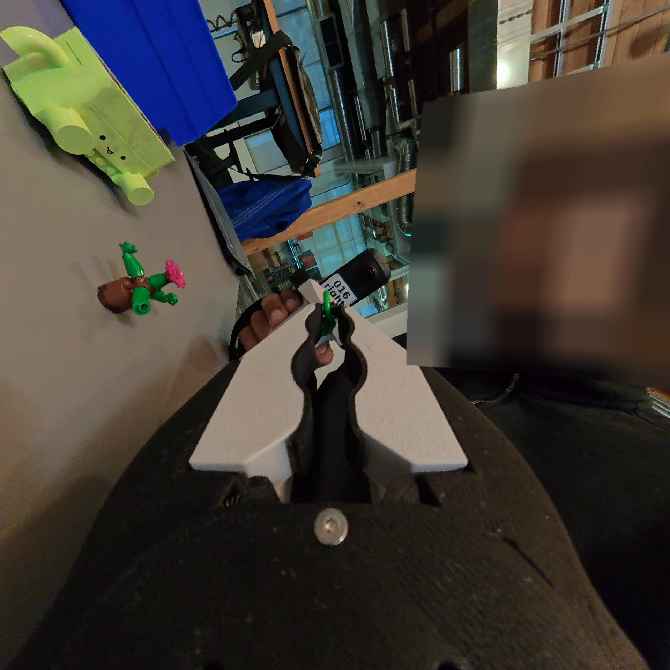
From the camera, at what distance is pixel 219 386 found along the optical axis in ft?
0.280

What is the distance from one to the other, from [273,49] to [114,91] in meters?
1.518

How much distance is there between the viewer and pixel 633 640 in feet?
0.542

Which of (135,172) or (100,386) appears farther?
(135,172)

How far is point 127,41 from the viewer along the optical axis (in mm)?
245

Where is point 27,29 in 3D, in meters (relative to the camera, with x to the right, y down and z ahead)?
(-0.134, -0.133, 0.122)

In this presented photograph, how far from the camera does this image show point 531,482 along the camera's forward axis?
2.42 inches

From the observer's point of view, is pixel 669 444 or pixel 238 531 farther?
pixel 669 444

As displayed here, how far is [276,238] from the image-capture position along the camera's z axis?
267.1cm

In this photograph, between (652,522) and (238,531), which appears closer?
(238,531)

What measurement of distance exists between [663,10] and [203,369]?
3213 millimetres

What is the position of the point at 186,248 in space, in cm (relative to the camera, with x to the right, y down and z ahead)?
(-15.1, -8.8, 28.6)

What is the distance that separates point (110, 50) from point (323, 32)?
657.3cm

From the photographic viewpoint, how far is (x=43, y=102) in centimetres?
13.4

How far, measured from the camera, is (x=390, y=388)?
85 mm

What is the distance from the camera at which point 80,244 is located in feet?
0.465

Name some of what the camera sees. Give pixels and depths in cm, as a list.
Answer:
- blue bin [152, 65]: 25.6 cm
- grey table [72, 362]: 11.1 cm
- pink flower [175, 274]: 14.6 cm

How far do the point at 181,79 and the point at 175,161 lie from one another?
5.05 inches
